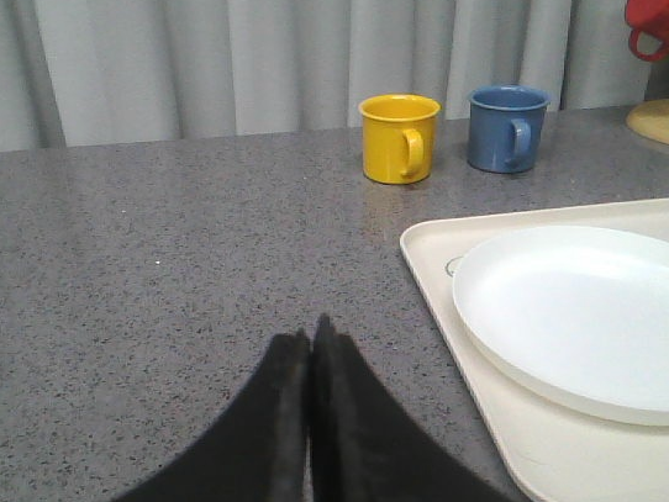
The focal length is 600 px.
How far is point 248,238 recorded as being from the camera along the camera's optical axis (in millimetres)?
508

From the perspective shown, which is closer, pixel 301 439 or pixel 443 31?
pixel 301 439

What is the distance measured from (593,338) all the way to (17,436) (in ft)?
1.108

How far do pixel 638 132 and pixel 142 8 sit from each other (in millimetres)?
577

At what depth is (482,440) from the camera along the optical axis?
1.039ft

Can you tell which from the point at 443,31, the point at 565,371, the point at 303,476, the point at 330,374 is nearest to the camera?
the point at 303,476

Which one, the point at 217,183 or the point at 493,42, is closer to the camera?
the point at 217,183

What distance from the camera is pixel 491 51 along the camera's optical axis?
0.742 meters

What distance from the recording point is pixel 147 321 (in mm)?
408

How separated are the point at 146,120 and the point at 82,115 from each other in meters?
0.072

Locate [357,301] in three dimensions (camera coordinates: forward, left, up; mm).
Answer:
(426, -16, -36)

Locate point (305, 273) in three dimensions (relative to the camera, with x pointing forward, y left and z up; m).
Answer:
(0.459, 0.022, -0.017)

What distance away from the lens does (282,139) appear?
72.0 centimetres

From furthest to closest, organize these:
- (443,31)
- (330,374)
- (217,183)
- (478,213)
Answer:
(443,31) → (217,183) → (478,213) → (330,374)

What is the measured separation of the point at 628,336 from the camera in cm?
38.6

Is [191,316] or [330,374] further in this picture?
[191,316]

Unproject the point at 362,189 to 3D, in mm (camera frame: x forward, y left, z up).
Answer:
(592, -27, 60)

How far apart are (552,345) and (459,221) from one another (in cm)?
15.1

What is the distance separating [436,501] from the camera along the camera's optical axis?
0.213 feet

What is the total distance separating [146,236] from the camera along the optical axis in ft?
1.683

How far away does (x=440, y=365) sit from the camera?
367mm

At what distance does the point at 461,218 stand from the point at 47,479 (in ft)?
1.143

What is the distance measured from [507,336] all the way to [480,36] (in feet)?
1.516
